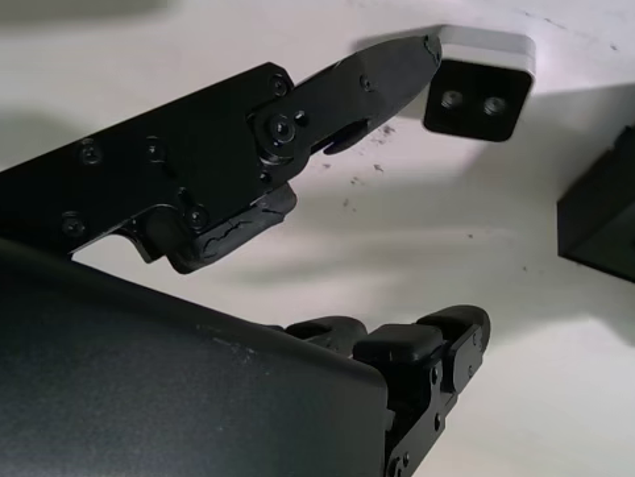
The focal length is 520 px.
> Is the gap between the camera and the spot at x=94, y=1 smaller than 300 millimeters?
yes
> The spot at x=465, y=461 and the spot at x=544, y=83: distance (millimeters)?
My estimate is 669 millimeters.
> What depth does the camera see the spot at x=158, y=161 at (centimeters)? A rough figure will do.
8 centimeters, roughly.
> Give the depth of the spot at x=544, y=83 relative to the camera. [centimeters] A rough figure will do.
The camera is 22 centimeters from the spot at x=544, y=83.
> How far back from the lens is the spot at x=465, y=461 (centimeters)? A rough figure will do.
The camera is 75 centimeters from the spot at x=465, y=461.
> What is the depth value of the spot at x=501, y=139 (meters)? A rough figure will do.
Roughly 0.22 meters from the viewpoint.
